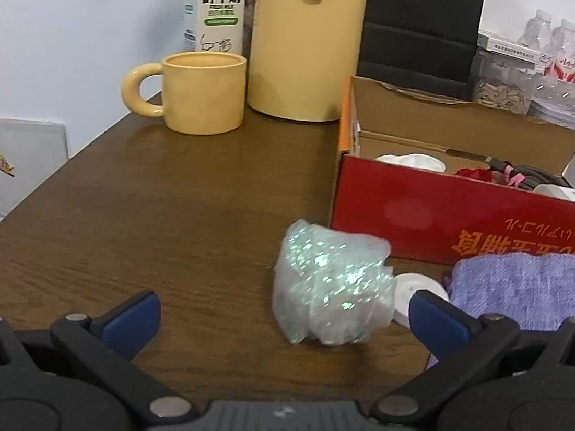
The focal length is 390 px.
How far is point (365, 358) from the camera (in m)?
0.189
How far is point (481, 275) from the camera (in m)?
0.216
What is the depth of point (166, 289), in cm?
21.9
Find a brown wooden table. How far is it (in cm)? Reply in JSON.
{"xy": [163, 203], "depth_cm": 29.7}
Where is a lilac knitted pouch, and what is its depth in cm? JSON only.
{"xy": [523, 285], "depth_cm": 19.3}
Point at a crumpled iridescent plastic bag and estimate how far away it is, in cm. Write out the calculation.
Position in the image: (330, 285)
Edge pixels: (273, 279), (394, 289)
Size in the image = √((394 - 273)² + (289 - 279)²) = 121 px
Physical size ≈ 5.7 cm
Distance = focal length · physical size / size in the image = 390 · 5.7 / 121 = 18.4 cm
